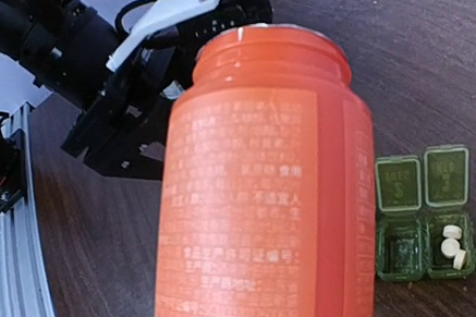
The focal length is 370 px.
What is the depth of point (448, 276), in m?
0.19
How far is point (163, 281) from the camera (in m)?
0.07
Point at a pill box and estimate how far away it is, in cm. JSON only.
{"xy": [423, 192], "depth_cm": 20.5}
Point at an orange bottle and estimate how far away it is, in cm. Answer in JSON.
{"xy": [267, 246], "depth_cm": 6.6}
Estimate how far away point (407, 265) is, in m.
0.21
